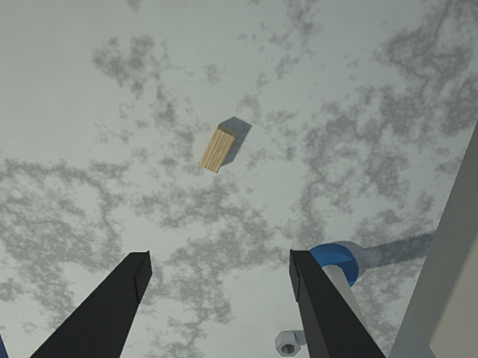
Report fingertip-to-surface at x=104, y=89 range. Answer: 320 millimetres
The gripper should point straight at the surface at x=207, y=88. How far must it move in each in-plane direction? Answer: left 30 millimetres and up 60 millimetres
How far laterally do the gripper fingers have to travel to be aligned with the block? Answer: left 17 millimetres
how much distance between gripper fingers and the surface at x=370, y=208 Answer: 363 millimetres
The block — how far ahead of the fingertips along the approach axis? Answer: 255 millimetres
